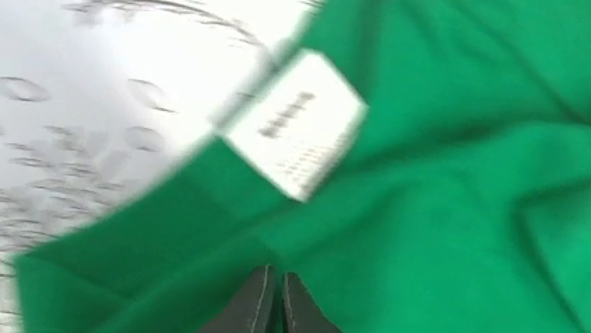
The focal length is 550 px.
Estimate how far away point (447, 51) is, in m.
0.148
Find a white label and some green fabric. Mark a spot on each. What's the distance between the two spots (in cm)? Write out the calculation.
White label: pixel (295, 134), depth ≈ 14.5 cm
Green fabric: pixel (529, 211), depth ≈ 16.9 cm
Gap across the image ≈ 7.6 cm
Depth gap = 16.9 - 14.5 = 2.4 cm
Straight-line distance = √(gap across the image² + depth gap²) = √(7.6² + 2.4²) = 8.0 cm
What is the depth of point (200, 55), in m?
0.139
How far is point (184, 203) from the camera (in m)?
0.149
